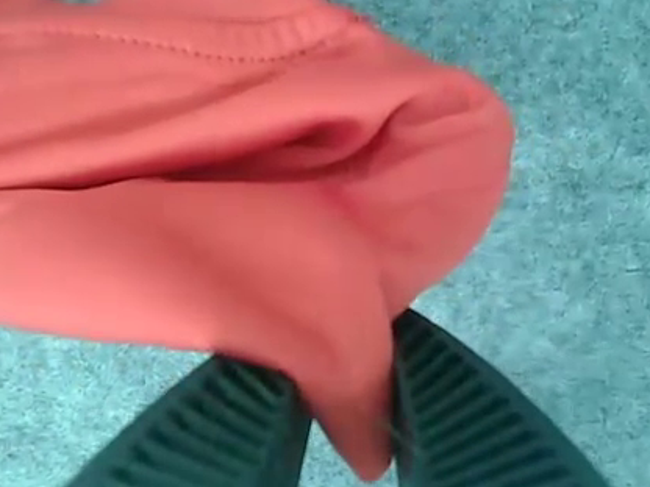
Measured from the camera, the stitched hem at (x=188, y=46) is 162 millimeters away.
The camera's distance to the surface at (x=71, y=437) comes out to 245 millimeters.
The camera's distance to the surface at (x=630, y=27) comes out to 177 millimeters.
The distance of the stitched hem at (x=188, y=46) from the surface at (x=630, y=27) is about 114 millimeters.
